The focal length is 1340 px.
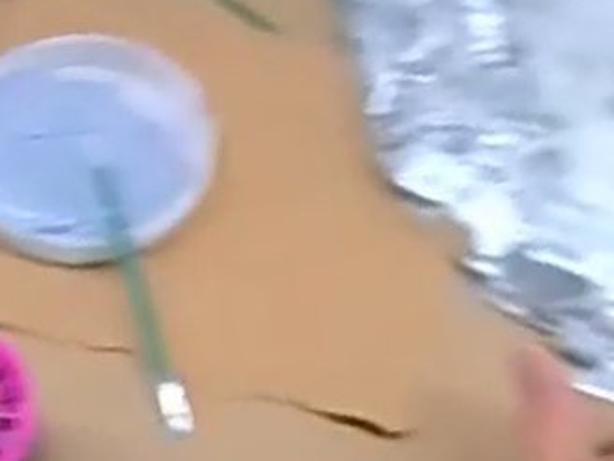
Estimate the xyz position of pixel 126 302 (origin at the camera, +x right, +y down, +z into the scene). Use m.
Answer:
(-0.068, 0.027, 0.502)

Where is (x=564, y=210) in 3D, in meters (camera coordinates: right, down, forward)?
(0.098, -0.007, 0.527)

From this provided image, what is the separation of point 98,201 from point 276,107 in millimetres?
99

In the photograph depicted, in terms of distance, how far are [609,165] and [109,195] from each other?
0.193 metres

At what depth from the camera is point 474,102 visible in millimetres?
542

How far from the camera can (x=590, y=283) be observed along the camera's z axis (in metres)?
0.504

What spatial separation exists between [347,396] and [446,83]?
135mm

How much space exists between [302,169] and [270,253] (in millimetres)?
42

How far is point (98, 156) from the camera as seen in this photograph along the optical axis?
0.511 m

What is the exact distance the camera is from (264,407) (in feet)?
1.607

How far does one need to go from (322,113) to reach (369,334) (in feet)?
0.344

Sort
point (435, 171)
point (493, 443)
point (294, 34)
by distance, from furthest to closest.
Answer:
point (294, 34), point (435, 171), point (493, 443)

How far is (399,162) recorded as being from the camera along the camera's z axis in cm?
53.4

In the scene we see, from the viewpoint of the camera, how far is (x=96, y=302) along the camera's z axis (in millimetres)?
503

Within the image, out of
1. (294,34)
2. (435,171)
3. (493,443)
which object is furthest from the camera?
(294,34)

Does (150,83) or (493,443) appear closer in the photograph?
(493,443)

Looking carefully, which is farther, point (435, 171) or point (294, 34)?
point (294, 34)

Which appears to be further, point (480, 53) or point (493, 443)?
point (480, 53)

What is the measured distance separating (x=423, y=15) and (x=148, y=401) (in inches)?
7.96

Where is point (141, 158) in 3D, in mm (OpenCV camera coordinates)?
(-65, -28, 521)

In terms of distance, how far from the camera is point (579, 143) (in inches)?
20.99

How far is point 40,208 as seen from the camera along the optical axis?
1.682 feet

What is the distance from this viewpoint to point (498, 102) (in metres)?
0.543
